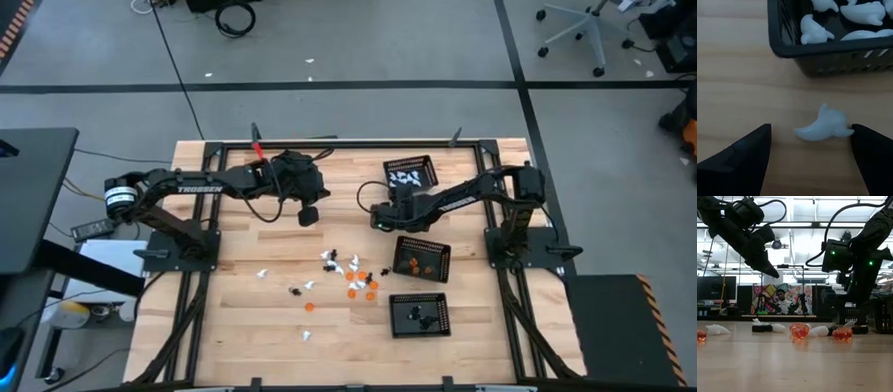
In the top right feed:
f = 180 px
Sideways move to line up with the white ghost at (822,124), please. In cm, please.
Answer:
0.6 cm to the right.
how far to the white-ghost tray at (783,33) from the fingertips
In cm, please.
Answer:
5.8 cm.
What's the depth to the white ghost at (822,124)? In cm, please.
Answer:
10.8 cm.
